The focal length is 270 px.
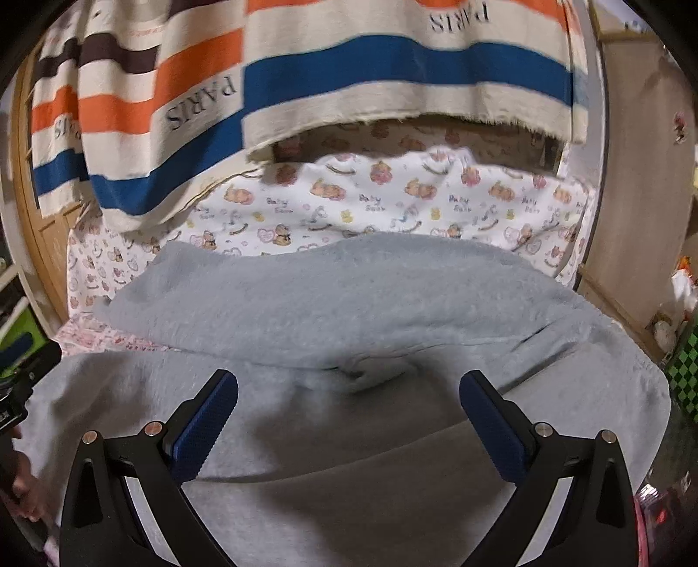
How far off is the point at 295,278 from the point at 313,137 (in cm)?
25.2

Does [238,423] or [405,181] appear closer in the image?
[238,423]

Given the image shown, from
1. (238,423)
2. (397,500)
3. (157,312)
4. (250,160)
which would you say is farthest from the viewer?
(250,160)

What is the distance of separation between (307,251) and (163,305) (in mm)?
229

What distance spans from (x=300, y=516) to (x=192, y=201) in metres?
0.424

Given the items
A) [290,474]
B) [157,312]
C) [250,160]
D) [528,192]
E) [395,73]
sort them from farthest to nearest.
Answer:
[528,192]
[250,160]
[157,312]
[395,73]
[290,474]

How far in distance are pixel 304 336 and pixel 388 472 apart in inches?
5.27

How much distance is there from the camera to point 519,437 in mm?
61

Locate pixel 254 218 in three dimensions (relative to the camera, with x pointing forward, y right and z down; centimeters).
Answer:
(38.2, -14.6, -11.5)

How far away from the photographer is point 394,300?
9.10 inches

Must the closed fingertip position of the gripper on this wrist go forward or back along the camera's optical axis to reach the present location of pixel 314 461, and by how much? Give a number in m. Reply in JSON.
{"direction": "forward", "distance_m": 0.024}

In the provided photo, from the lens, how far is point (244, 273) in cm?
38.3

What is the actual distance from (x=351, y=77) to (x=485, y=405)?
33.2 cm

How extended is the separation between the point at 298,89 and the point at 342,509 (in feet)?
1.282

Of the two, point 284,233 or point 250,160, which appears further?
point 284,233

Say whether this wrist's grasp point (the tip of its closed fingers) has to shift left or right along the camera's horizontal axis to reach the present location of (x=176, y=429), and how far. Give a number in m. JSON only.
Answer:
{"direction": "left", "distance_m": 0.057}

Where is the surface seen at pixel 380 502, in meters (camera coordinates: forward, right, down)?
(0.111, 0.017, 0.112)

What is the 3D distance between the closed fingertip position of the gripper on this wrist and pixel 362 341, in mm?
88

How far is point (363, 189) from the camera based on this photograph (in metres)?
0.357

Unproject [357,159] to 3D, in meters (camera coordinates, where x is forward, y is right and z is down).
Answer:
(0.334, 0.011, -0.183)

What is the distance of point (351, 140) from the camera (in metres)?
0.409

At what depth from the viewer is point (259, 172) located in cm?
34.1

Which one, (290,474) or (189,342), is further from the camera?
(189,342)

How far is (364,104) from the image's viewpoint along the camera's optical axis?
0.818ft

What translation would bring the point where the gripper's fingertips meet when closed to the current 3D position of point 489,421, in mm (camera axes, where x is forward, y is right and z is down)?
(-52, 49, 9)

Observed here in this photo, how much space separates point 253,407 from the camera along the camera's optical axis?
0.189 m

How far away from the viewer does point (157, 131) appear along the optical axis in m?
0.241
